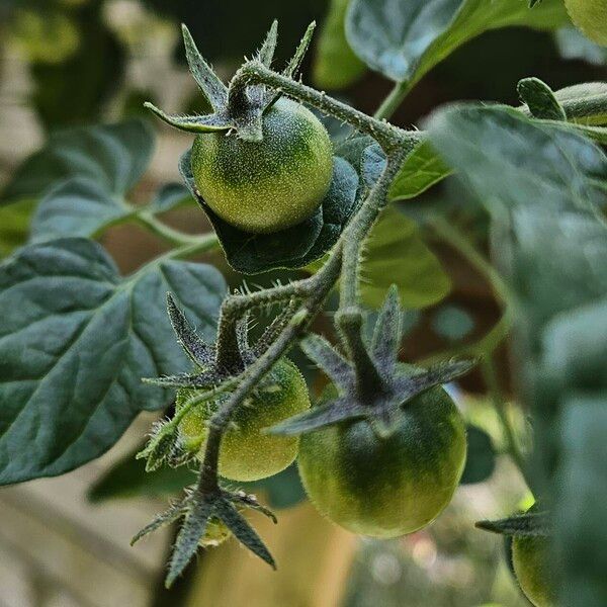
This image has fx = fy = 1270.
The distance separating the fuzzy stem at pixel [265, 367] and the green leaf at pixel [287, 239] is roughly 3 cm.
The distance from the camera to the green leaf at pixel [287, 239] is 18 cm.
